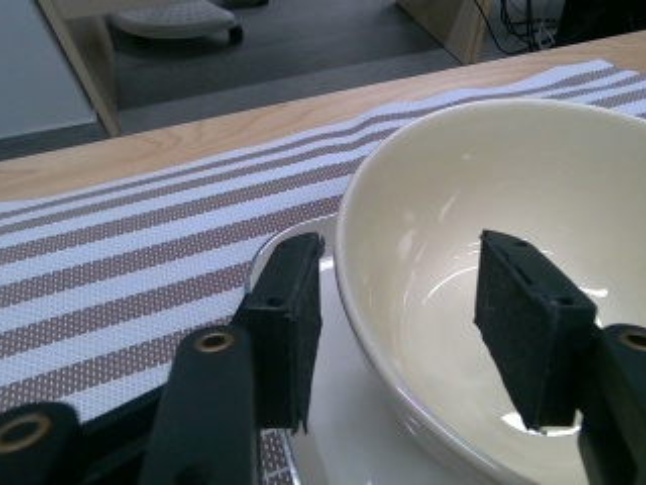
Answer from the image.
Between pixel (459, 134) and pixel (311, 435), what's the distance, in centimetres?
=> roughly 10.7 cm
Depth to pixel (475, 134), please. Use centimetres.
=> roughly 13.8 cm
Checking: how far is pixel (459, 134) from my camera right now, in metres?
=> roughly 0.136 m
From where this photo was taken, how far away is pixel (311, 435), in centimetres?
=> roughly 14.0 cm
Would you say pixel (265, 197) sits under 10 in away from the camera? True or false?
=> true
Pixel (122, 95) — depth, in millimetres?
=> roughly 1421 mm
